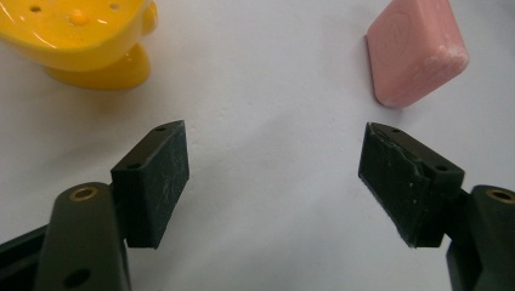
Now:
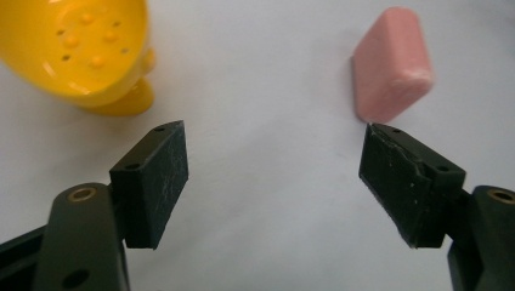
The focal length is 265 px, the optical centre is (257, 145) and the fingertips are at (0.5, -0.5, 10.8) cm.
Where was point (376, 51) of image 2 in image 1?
[400, 26]
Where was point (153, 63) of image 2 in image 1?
[156, 22]
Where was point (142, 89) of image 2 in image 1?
[137, 57]
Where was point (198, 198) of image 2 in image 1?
[199, 196]
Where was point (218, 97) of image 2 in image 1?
[224, 72]
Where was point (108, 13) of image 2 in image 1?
out of view
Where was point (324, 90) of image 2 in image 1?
[340, 70]
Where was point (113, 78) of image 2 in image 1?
[101, 37]
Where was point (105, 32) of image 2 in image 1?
out of view
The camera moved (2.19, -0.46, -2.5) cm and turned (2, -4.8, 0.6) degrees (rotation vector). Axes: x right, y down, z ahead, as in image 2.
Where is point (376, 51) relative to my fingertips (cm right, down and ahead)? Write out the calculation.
Same point in image 1: (400, 26)
Lens distortion: small
Corrected for the turn = (400, 26) rotated by (-2, 4.8, -0.6) degrees = (426, 30)
Disparity in x = 426 - 376 = 50 px
Pixels from centre = 426 - 257 = 169 px
Depth = (focal length · move right - pixels from centre · move ahead) / disparity = (265 · 2.19 - 169 · (-2.5)) / 50 = (580.35 - (-422.5)) / 50 = 1002.85 / 50 = 20.1 cm
Right of the camera ≈ 9.1 cm
Down from the camera ≈ -7.2 cm
Offset = (right, down, depth) - fingertips = (9.1, -7.2, 20.1) - (0.5, -0.5, 10.8) = (8.6, -6.7, 9.3) cm
Between the fingers? no
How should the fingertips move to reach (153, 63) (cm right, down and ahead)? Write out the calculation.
Same point in image 1: (156, 22)
Lens distortion: small
Corrected for the turn = (156, 22) rotated by (-2, 4.8, -0.6) degrees = (181, 37)
Disparity in x = 181 - 153 = 28 px
Pixels from centre = 181 - 257 = -76 px
Depth = (focal length · move right - pixels from centre · move ahead) / disparity = (265 · 2.19 - (-76) · (-2.5)) / 28 = (580.35 - 190) / 28 = 390.35 / 28 = 13.9 cm
Right of the camera = (x - centre x) · depth / focal length = (153 - 257) · 13.9 / 265 = -5.5 cm
Down from the camera = (y - centre y) · depth / focal length = (63 - 145) · 13.9 / 265 = -4.3 cm
Offset = (right, down, depth) - fingertips = (-5.5, -4.3, 13.9) - (0.5, -0.5, 10.8) = (-6.0, -3.8, 3.1) cm
Between the fingers? no
